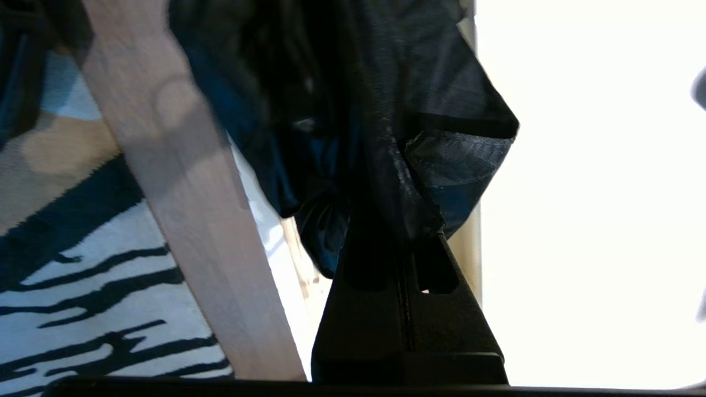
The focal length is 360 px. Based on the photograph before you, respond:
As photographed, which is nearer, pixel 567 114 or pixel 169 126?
pixel 567 114

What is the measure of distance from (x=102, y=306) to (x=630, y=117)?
0.893 meters

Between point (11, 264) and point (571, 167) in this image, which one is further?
point (11, 264)

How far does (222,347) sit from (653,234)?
2.712 ft

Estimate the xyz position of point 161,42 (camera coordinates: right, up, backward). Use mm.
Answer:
(-307, 249, -558)

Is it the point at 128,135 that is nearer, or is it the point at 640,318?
the point at 640,318

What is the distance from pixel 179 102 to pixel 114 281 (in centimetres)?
38.6

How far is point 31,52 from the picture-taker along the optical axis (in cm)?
37.1

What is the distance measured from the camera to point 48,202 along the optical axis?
620 millimetres

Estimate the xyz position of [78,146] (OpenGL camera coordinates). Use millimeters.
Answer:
(-472, 90, -596)

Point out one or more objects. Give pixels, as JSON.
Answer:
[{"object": "dark fabric", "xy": [359, 100]}]

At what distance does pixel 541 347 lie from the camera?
360 millimetres

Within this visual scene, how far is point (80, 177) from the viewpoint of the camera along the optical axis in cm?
61.5

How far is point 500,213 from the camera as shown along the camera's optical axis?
0.917 feet

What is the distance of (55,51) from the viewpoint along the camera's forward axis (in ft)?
1.776

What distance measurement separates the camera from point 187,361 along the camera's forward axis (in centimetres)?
80.2

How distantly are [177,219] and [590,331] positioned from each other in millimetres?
670

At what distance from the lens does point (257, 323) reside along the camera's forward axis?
2.710ft
